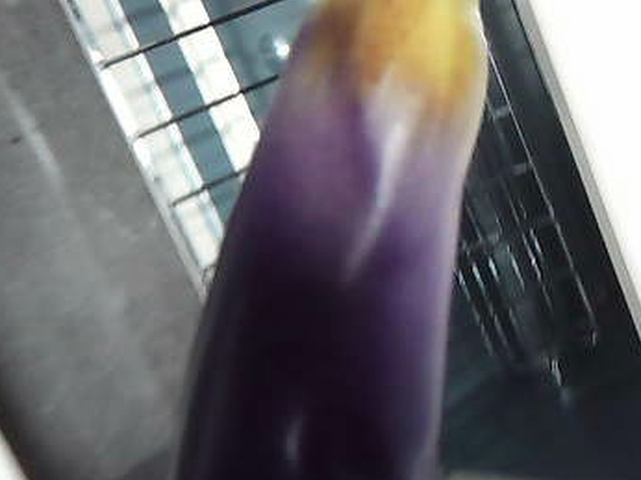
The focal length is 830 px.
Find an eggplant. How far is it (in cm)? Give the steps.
Position in the image: (328, 414)
Edge pixels: (202, 340), (443, 368)
Size in the image = √((443 - 202)² + (368 - 340)²) = 243 px
True size ≈ 3.0 cm
Depth = focal length × true size / size in the image = 830 × 3.0 / 243 = 10.2 cm
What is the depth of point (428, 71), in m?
0.098
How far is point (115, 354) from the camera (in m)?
0.335
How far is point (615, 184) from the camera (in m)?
0.185
